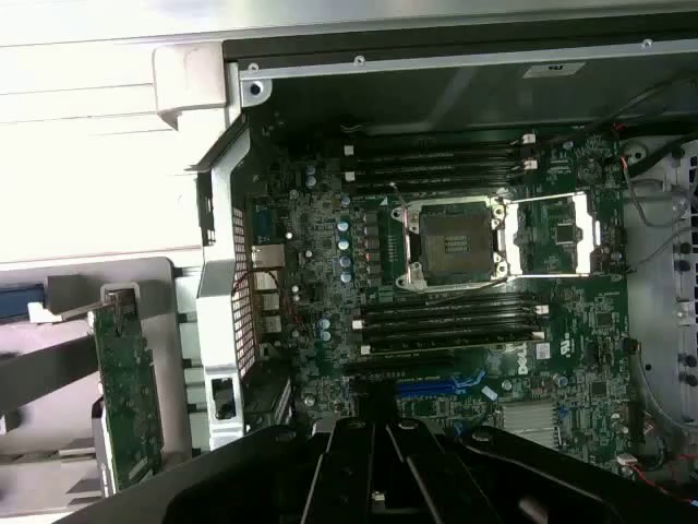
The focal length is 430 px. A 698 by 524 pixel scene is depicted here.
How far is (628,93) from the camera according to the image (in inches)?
11.29

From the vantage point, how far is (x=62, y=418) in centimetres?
36.0

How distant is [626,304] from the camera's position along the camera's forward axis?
1.158 ft

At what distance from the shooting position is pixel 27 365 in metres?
0.27

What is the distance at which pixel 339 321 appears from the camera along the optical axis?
35.1cm

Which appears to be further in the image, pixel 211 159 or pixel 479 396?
pixel 479 396

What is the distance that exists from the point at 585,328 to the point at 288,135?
285mm

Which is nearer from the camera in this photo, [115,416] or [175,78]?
[175,78]

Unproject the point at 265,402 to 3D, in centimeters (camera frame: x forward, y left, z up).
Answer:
(25.6, 4.9, -8.1)

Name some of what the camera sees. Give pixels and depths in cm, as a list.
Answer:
- card (128,389): 31.0 cm

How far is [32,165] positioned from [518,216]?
41.0cm

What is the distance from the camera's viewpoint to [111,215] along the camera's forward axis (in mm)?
365

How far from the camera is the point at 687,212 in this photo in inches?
14.18

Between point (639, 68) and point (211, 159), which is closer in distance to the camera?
point (211, 159)

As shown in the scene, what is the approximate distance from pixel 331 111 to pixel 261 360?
0.608 ft

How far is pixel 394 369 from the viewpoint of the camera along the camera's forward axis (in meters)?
0.35

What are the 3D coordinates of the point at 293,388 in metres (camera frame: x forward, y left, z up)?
(0.352, 0.044, -0.099)
